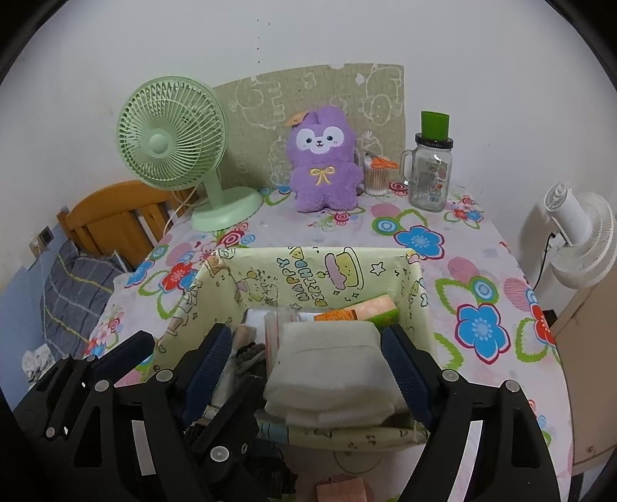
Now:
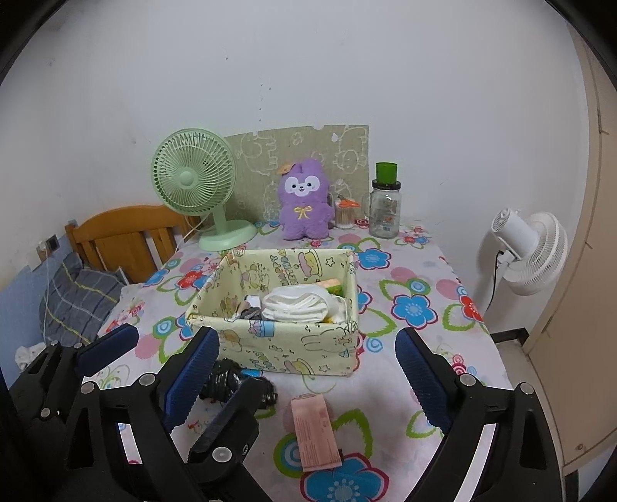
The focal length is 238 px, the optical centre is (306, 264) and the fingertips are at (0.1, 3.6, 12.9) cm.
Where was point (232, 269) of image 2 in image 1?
[218, 279]
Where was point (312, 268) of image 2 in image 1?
[348, 277]
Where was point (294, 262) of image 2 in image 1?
[317, 267]
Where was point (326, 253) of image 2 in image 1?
[371, 254]
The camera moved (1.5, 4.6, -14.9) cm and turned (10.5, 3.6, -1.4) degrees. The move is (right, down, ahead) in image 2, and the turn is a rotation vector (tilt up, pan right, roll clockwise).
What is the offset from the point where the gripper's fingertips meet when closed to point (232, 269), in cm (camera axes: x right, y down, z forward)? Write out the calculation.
In image 1: (218, 279)
Lens distortion: small
With the camera's turn undone = (218, 279) rotated by (-10.5, -3.6, 1.4) degrees = (197, 322)
Disparity in y = 322 − 269 = 53 px
Pixels from centre = 322 − 264 = 58 px
Depth = (focal length × move down − pixels from centre × move ahead) / disparity = (238 × 4.6 − 58 × (-14.9)) / 53 = (1094.8 − (-864.2)) / 53 = 1959 / 53 = 37.0 cm
Right of the camera ≈ -12.0 cm
Down from the camera ≈ 0.7 cm
Offset = (right, down, depth) − fingertips = (-12.0, 0.7, 37.0) − (0.1, 3.6, 12.9) = (-12.1, -2.9, 24.1) cm
Between the fingers? no
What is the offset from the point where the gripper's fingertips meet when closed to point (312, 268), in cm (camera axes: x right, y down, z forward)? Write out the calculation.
In image 1: (348, 277)
Lens distortion: small
With the camera's turn undone = (348, 277) rotated by (-10.5, -3.6, 1.4) degrees = (333, 322)
Disparity in y = 322 − 268 = 54 px
Pixels from centre = 322 − 264 = 58 px
Depth = (focal length × move down − pixels from centre × move ahead) / disparity = (238 × 4.6 − 58 × (-14.9)) / 54 = (1094.8 − (-864.2)) / 54 = 1959 / 54 = 36.3 cm
Right of the camera = (x − centre x) × depth / focal length = (312 − 306) × 36.3 / 238 = 0.9 cm
Down from the camera = (y − centre y) × depth / focal length = (268 − 264) × 36.3 / 238 = 0.6 cm
Offset = (right, down, depth) − fingertips = (0.9, 0.6, 36.3) − (0.1, 3.6, 12.9) = (0.8, -3.0, 23.4) cm
Between the fingers? no
